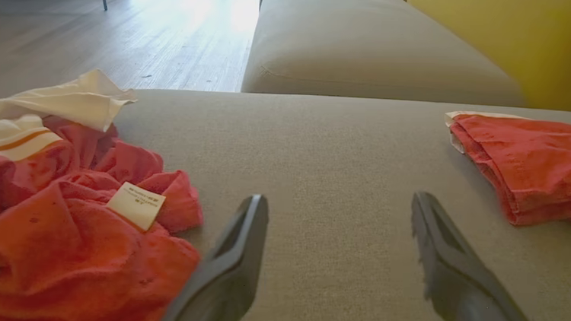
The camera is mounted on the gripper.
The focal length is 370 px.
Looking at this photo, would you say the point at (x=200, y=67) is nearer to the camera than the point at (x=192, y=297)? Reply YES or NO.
NO

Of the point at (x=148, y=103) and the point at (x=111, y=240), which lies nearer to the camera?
the point at (x=111, y=240)

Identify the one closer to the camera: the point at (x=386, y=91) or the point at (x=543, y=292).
the point at (x=543, y=292)

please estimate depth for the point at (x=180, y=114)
421 millimeters

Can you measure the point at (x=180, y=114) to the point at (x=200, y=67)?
1225 millimeters

